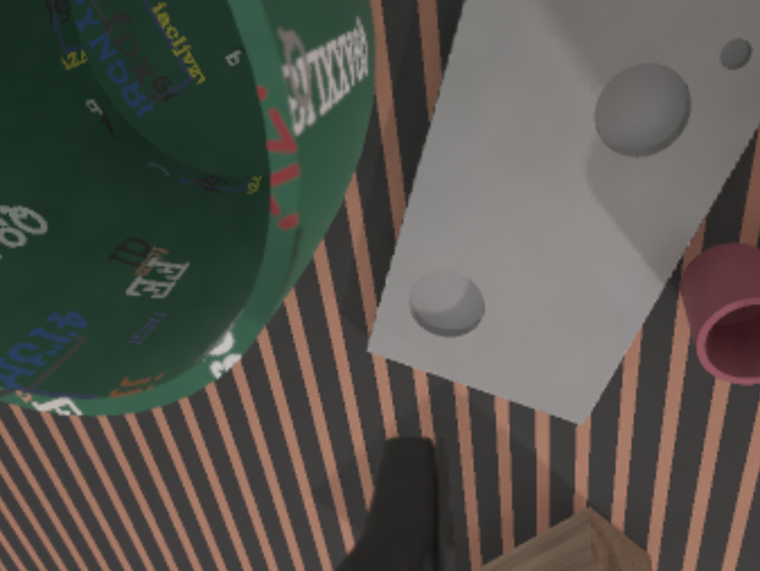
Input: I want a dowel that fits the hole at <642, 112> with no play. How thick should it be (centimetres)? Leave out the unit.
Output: 2.6
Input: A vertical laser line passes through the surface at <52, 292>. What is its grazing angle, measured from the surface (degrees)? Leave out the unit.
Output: 4
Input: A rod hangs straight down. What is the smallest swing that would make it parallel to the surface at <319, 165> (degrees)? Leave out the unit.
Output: 1
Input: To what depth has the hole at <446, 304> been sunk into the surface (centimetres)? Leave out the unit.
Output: 0.5
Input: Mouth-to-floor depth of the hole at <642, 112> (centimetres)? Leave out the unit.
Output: 0.7
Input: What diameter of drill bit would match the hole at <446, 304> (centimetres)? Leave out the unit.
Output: 2.8
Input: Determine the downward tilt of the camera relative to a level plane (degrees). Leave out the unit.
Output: 57
